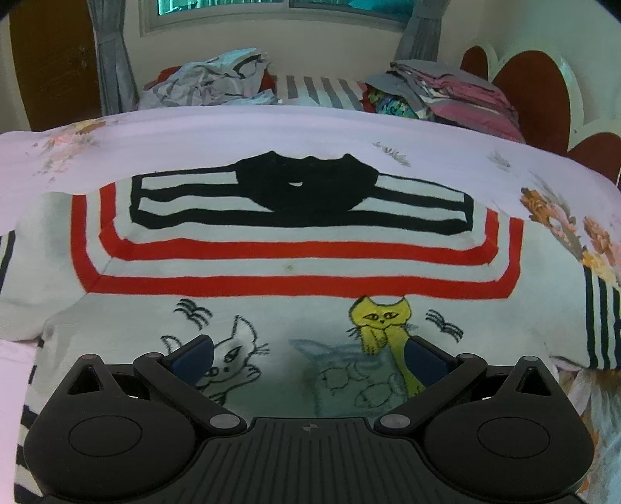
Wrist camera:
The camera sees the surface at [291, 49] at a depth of 130.1 cm.
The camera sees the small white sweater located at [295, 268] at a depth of 23.2 cm.
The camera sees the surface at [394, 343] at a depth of 19.6 cm.
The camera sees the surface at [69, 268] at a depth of 20.1 cm.
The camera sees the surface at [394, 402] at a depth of 16.9 cm.
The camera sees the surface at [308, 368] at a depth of 18.3 cm.
